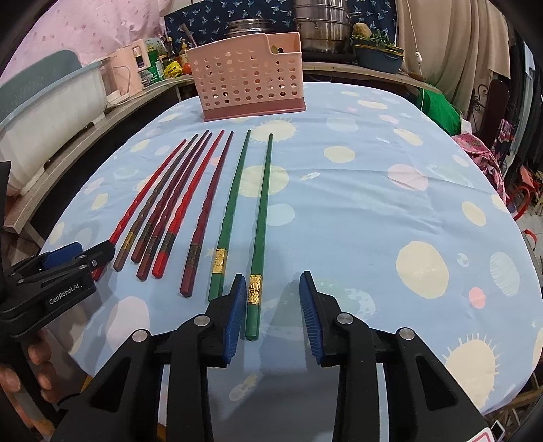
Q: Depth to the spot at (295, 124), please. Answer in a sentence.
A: Looking through the camera, the spot at (295, 124) is about 27.7cm away.
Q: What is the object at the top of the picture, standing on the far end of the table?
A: A pink box-shaped holder
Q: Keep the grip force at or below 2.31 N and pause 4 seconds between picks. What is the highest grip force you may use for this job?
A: The highest grip force I may use is 2.31 N.
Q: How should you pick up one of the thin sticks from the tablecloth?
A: Grip it gently near its middle
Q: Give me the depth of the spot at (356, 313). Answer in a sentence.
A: The depth of the spot at (356, 313) is 11.1cm.
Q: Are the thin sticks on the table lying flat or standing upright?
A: They are lying flat on the table.
